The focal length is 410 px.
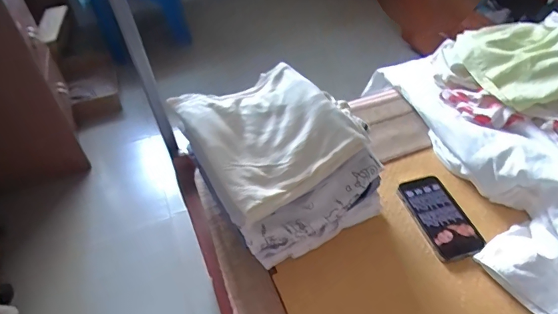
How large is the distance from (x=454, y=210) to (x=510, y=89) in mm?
211

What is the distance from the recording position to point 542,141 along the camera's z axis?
1.960 ft

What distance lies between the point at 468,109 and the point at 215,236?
46.7 cm

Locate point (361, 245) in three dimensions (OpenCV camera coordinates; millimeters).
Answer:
(122, 131, 604)

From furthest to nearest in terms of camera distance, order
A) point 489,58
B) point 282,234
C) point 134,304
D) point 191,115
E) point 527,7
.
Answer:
point 527,7, point 134,304, point 489,58, point 191,115, point 282,234

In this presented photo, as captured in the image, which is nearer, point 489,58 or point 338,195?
point 338,195

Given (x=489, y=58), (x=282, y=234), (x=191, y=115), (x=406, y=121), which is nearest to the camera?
(x=282, y=234)

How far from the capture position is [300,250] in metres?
0.590

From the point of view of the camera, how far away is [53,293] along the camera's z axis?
124.5 cm

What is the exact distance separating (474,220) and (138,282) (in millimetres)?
1014

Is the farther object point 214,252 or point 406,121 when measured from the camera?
point 406,121

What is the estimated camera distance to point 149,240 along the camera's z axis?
4.174 ft

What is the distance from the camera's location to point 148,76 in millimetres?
730

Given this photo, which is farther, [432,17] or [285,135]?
[432,17]

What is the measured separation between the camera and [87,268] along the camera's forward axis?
50.18 inches

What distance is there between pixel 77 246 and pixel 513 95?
1256 millimetres

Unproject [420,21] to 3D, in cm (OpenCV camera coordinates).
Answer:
(56.4, -54.2, 163.3)

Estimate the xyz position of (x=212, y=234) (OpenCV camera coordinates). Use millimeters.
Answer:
(-105, 122, 649)

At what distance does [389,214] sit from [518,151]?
205 millimetres

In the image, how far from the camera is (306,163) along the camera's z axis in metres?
0.551

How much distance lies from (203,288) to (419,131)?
73.0cm

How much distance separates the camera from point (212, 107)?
0.606 m

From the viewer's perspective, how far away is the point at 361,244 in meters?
0.606
